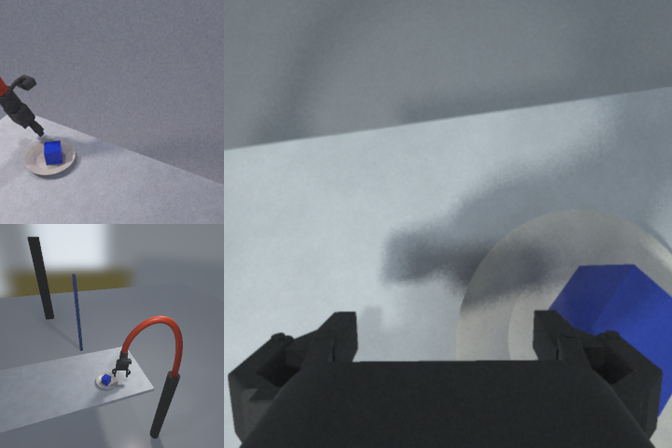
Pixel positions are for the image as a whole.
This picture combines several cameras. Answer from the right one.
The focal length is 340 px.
[INFO] the cube offset from gripper (L/R): Right by 3.6 inches
[INFO] sensor-to-cube distance: 6.4 inches
